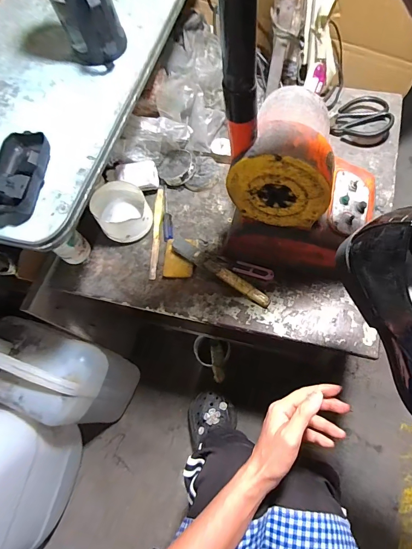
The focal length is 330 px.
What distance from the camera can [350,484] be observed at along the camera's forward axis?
714 mm

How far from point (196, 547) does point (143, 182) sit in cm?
52.8

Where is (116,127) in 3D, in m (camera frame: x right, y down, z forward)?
(-0.113, -0.195, 0.472)

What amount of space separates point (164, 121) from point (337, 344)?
0.470 m

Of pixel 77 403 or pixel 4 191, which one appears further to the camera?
pixel 77 403

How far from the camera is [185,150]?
64.2 cm

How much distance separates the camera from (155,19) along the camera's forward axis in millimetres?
545

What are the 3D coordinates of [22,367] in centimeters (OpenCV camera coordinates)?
(-31.3, 16.6, 63.1)

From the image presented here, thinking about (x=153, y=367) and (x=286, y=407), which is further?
(x=153, y=367)

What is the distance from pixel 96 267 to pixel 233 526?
1.438 ft

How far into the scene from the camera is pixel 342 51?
0.687 meters

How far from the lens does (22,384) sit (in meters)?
0.641

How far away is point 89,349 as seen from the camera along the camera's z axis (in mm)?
670

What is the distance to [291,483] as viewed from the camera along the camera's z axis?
15.28 inches

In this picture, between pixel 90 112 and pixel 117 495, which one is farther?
pixel 117 495

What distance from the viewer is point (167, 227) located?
1.997 feet

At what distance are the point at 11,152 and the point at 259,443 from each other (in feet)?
1.475

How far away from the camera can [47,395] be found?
2.035ft

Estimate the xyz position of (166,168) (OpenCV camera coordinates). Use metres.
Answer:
(-0.067, -0.196, 0.646)

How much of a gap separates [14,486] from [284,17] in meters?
0.937

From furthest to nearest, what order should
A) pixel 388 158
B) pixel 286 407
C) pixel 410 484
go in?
pixel 410 484 > pixel 388 158 > pixel 286 407

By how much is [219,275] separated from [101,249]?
0.732 ft

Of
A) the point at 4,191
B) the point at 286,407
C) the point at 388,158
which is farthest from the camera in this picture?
the point at 388,158
